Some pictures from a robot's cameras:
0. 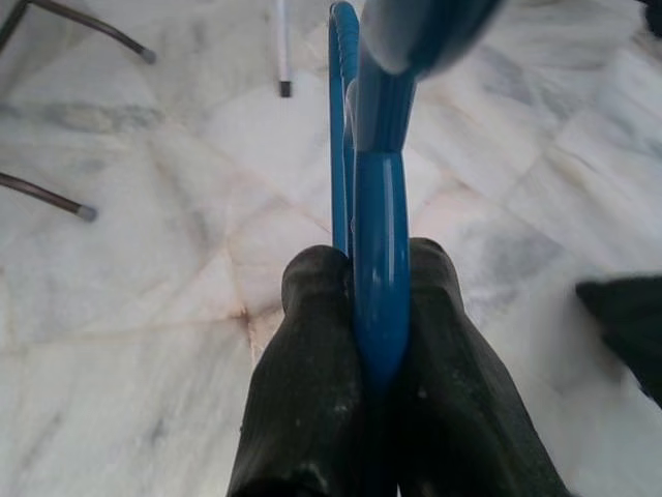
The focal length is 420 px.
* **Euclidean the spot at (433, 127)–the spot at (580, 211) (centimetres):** 33.0
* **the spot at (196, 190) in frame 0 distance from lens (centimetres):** 79.2
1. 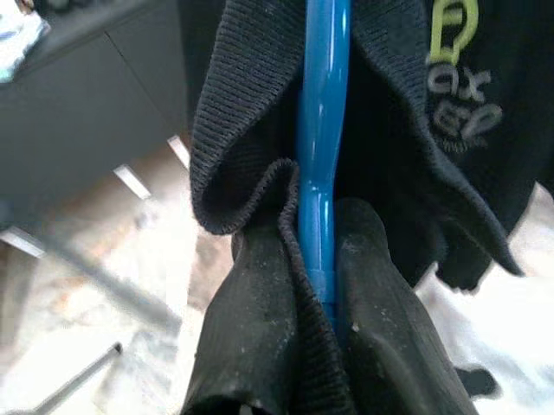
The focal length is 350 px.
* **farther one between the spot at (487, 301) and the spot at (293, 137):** spot at (487, 301)
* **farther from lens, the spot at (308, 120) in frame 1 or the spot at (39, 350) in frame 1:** spot at (39, 350) in frame 1
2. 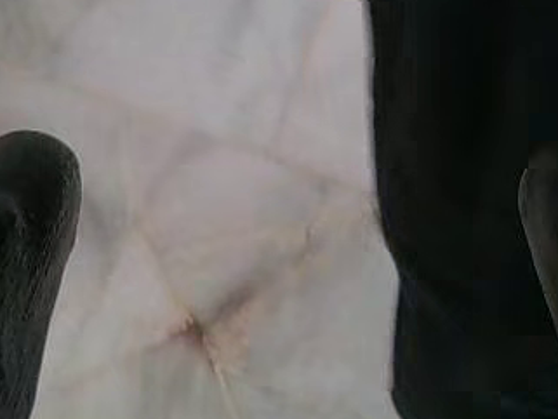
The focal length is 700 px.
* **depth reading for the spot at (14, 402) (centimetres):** 7.8
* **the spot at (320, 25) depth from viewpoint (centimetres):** 85.4
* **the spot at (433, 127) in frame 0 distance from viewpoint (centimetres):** 85.3
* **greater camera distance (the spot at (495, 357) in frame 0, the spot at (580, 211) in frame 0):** spot at (580, 211) in frame 0
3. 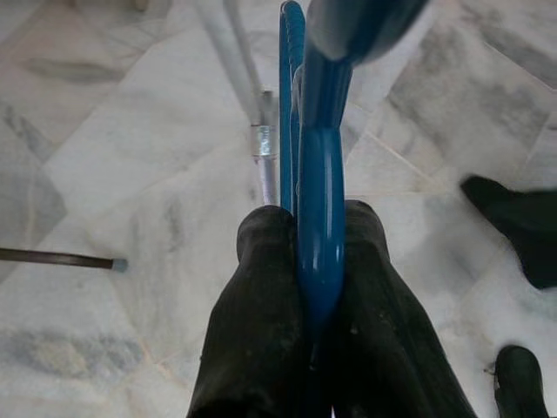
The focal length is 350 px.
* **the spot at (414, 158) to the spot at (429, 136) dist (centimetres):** 5.7
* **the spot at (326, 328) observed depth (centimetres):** 6.2
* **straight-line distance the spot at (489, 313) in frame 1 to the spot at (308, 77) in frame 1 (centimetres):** 79.5
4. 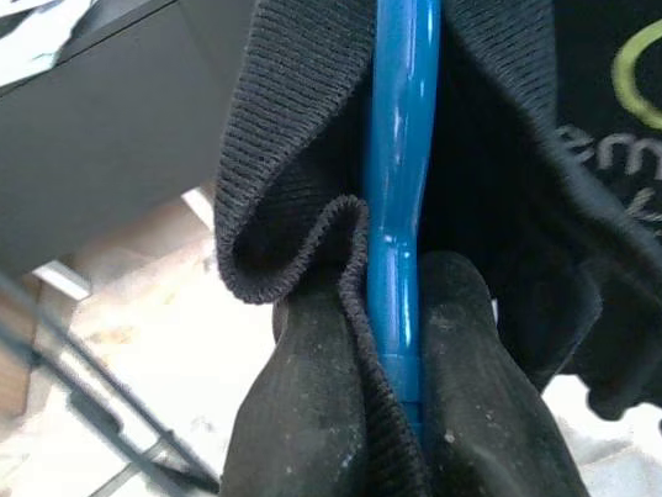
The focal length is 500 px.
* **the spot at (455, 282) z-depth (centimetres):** 8.0
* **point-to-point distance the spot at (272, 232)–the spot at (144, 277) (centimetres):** 118.2
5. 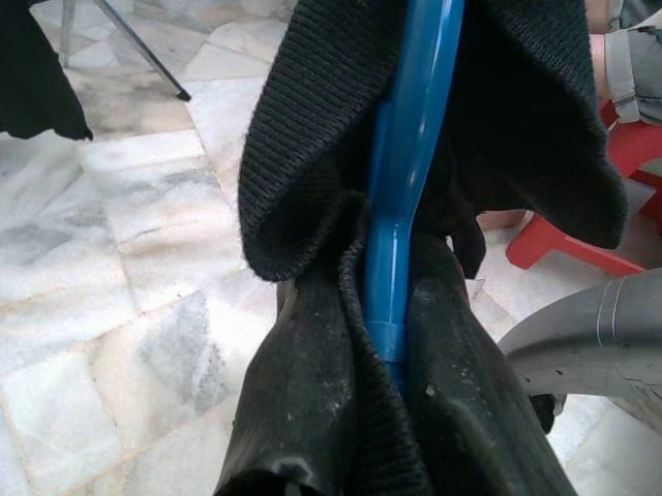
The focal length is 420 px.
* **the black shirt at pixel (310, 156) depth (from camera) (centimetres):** 6.6
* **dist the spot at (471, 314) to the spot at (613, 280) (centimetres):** 34.2
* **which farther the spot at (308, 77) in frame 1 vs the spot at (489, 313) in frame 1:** spot at (489, 313) in frame 1
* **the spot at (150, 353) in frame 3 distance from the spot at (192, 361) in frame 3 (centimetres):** 7.9
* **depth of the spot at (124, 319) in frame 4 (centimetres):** 112.3
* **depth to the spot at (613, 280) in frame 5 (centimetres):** 33.9
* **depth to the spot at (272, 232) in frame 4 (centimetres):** 8.1
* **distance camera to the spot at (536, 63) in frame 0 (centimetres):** 92.9
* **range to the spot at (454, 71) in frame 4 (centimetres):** 8.5
